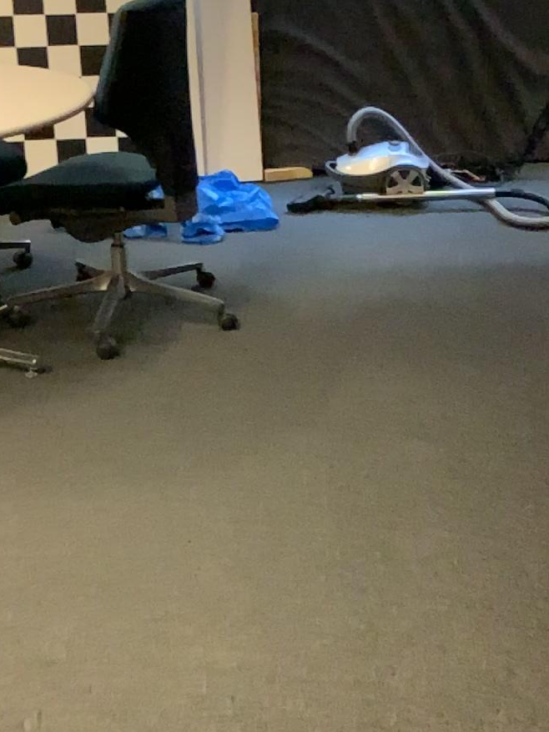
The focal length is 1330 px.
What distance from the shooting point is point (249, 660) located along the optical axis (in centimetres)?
246

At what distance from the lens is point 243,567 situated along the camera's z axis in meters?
2.75

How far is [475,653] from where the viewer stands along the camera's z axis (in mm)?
2449

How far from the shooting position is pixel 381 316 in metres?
4.02

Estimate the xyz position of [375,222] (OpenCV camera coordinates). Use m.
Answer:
(0.37, -0.52, 4.84)

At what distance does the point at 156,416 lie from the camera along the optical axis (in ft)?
11.2

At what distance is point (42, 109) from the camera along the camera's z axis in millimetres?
3538

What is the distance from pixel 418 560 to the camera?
9.04 feet

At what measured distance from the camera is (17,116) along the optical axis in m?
3.54

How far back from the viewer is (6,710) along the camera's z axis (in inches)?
92.1
